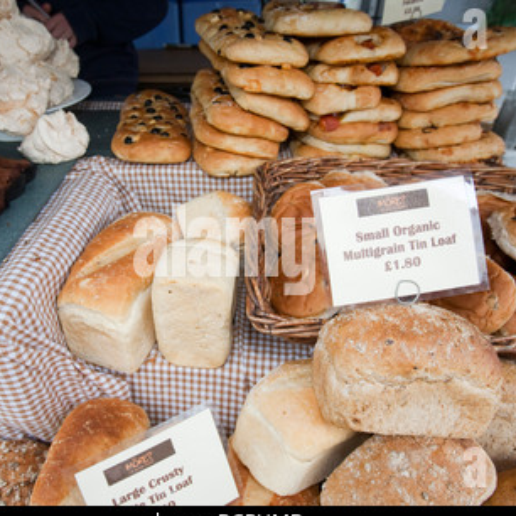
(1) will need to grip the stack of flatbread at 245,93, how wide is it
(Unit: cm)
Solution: 16.2 centimeters
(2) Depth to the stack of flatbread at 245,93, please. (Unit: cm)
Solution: 66.2 centimeters
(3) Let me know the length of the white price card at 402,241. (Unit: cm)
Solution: 14.8 centimeters
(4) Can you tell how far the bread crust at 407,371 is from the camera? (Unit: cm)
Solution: 39.7 centimeters
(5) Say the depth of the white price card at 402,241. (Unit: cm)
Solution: 45.2 centimeters
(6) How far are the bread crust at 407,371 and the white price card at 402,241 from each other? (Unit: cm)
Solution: 12.3 centimeters
